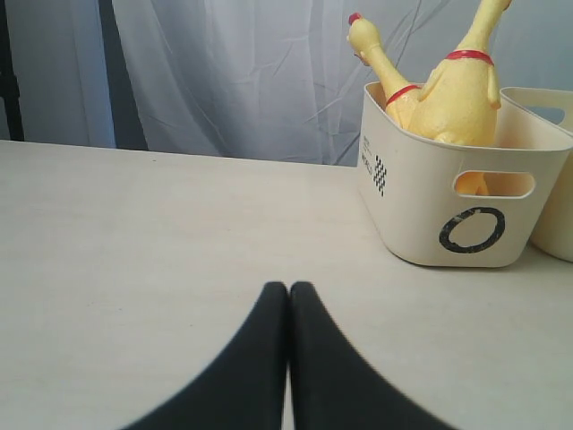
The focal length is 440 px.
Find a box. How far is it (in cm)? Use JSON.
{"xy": [432, 226], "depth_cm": 45.4}
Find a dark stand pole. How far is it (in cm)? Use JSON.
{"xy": [14, 129], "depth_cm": 80.7}
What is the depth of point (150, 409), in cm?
31.2
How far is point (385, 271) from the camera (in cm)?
47.5
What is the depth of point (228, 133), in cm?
94.6
